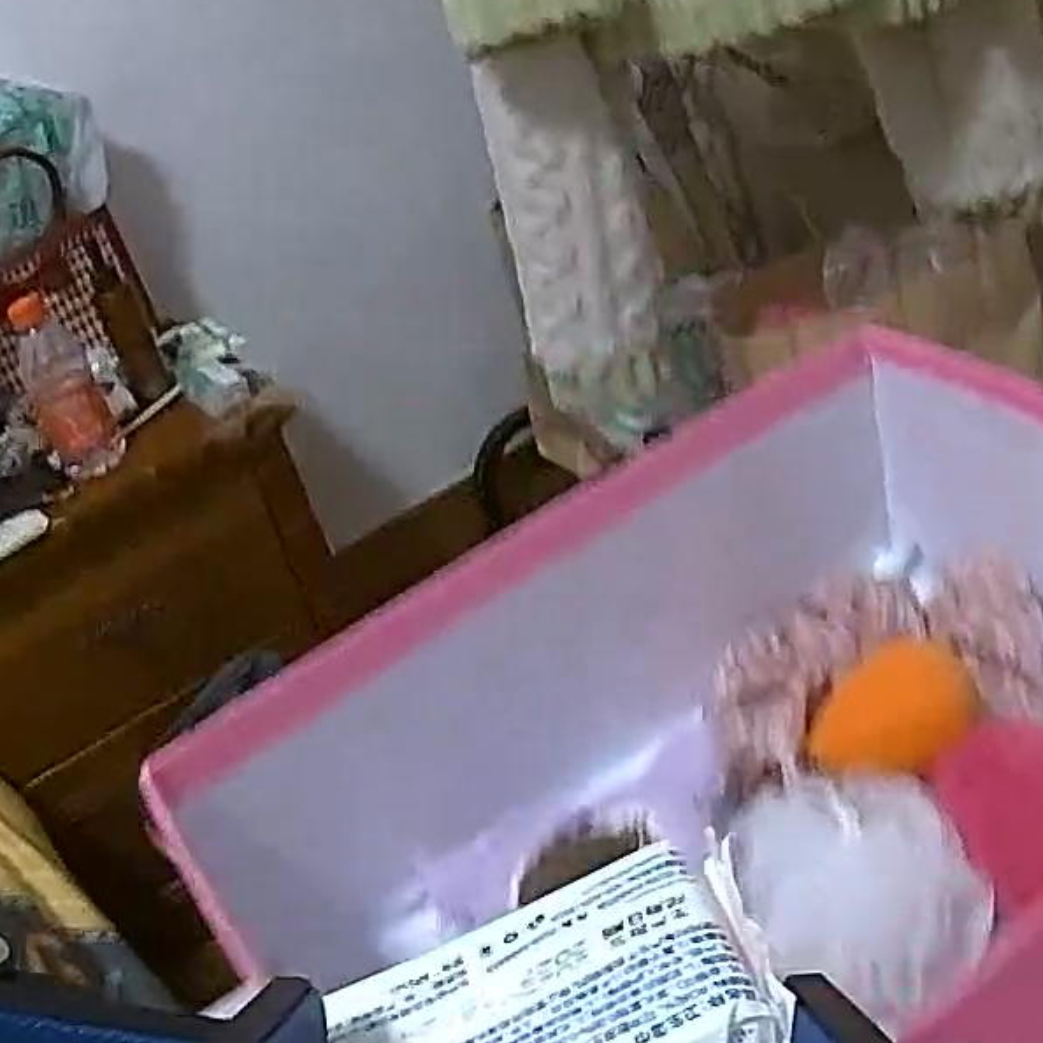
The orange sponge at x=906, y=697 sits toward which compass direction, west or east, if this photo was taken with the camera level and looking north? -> east
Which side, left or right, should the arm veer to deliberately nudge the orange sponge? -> right
